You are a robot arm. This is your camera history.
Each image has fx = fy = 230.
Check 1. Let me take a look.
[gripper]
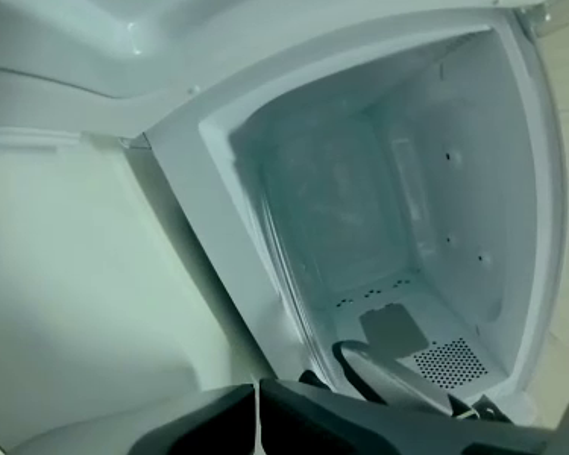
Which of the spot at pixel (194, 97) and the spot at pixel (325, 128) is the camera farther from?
The more distant is the spot at pixel (325, 128).
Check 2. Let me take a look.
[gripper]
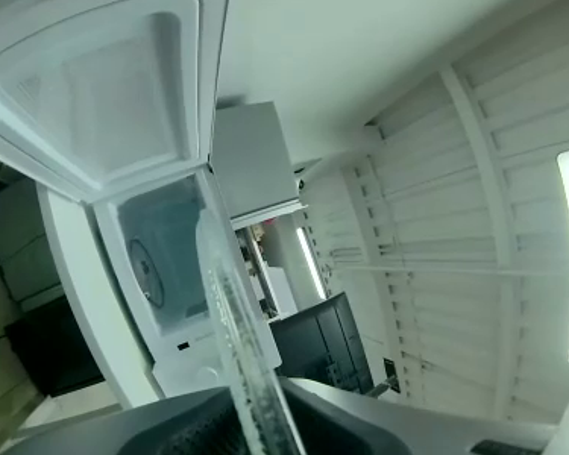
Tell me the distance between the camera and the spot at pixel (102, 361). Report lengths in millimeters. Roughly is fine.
About 209 mm.
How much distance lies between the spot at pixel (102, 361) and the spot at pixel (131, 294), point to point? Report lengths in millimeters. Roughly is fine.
approx 168 mm
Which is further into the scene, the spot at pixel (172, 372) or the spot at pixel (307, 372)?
The spot at pixel (307, 372) sits farther back.
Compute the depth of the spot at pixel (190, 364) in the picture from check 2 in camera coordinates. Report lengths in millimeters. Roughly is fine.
About 358 mm.
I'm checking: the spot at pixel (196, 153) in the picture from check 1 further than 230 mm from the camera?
Nope.
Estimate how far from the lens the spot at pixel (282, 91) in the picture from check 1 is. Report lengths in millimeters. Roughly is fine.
The camera is 111 mm from the spot at pixel (282, 91) in the picture from check 1.
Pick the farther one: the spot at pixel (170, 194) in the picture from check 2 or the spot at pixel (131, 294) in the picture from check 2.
The spot at pixel (170, 194) in the picture from check 2.
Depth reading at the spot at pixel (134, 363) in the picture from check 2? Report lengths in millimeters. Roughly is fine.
Its depth is about 297 mm.
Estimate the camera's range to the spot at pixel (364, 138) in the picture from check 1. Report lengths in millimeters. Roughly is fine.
Approximately 322 mm.
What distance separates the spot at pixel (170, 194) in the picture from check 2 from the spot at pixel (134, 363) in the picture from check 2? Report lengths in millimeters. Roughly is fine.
It comes to 415 mm.
